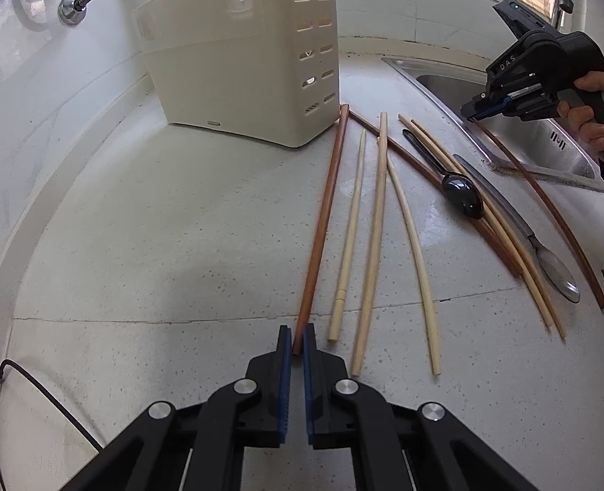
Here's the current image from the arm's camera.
The camera sees the black spoon seen at [461, 195] at a depth of 16.2 cm.
Comparing the point at [325, 413] with the cream holder seen at [238, 60], the nearer to the camera is the point at [325, 413].
The camera sees the point at [384, 233] at a depth of 16.4 cm.
Checking the point at [167, 117] against the point at [305, 346], the one with less depth is the point at [305, 346].
Measured from the camera, the point at [137, 307] is 14.4 cm away.
Going straight from the black spoon seen at [461, 195] to the point at [251, 471] covers 20.2 cm.
